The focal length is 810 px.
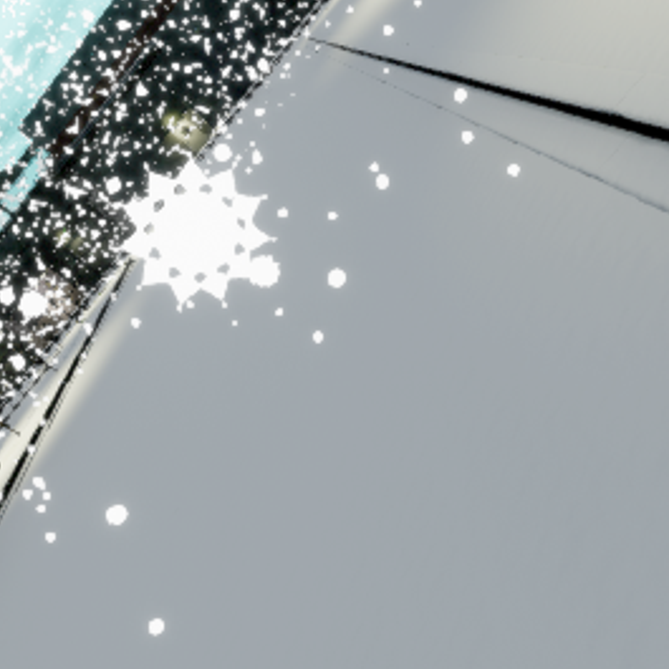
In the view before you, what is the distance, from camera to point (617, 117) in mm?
5456

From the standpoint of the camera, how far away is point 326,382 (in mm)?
7761

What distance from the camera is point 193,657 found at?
6460 millimetres

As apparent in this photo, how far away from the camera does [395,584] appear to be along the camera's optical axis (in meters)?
4.70

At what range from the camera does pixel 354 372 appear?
731 centimetres

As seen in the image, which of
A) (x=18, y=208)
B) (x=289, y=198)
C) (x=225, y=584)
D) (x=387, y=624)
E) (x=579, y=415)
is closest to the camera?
(x=579, y=415)

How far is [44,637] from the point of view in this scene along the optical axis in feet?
34.9

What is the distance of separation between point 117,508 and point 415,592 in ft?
9.00

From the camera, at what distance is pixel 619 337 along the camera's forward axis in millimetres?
4285

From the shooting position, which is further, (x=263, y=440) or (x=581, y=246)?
(x=263, y=440)

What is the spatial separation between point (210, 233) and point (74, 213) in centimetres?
6538

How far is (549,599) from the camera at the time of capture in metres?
3.60

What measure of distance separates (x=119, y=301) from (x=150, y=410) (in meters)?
22.2

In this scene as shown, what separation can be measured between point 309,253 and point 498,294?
6.10 meters

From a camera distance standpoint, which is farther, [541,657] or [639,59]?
[639,59]

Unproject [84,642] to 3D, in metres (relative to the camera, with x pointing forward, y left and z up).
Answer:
(9.09, 2.64, -3.28)

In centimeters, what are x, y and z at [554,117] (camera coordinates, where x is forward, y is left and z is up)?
(681, -192, 190)

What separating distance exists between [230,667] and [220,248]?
539 centimetres

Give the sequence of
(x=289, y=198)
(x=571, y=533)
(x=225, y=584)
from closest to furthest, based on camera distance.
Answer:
(x=571, y=533)
(x=225, y=584)
(x=289, y=198)

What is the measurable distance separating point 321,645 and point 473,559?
4.27 feet

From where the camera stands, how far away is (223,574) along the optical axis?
6.97m

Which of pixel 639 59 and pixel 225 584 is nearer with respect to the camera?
pixel 639 59

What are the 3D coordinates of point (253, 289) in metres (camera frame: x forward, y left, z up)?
(13.42, 1.28, 0.78)
